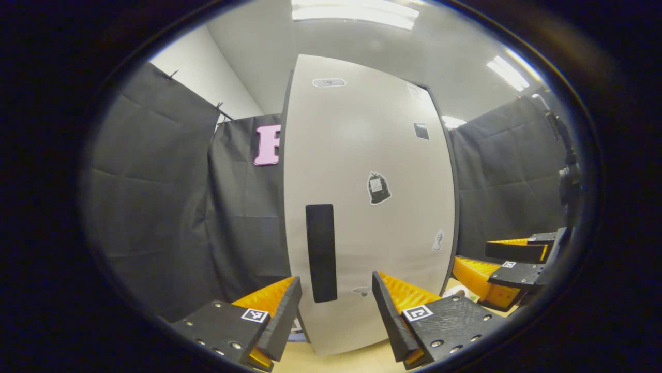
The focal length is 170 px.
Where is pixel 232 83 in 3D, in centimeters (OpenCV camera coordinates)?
(-123.9, -151.8, 140.3)

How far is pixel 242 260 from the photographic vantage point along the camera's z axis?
2.595 ft

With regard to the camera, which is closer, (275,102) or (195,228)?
(195,228)

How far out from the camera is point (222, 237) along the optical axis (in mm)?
789

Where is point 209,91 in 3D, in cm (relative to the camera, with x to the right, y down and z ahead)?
(-120.5, -109.3, 102.7)

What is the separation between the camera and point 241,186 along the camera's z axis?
0.90 m

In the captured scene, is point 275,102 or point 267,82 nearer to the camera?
point 267,82

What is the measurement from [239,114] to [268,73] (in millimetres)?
755

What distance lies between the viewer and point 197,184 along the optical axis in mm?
758

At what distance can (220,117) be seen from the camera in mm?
1025

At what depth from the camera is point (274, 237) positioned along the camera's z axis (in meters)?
0.86

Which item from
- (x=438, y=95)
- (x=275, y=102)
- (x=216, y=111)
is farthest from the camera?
(x=275, y=102)

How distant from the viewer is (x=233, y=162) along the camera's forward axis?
92.5 centimetres

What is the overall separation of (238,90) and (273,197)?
6.146ft

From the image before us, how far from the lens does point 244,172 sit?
3.046 ft

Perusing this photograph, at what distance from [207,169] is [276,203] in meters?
0.55

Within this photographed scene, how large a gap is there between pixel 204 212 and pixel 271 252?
0.50 meters

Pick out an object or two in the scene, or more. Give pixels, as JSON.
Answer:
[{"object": "dark vertical handle", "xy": [320, 253]}]
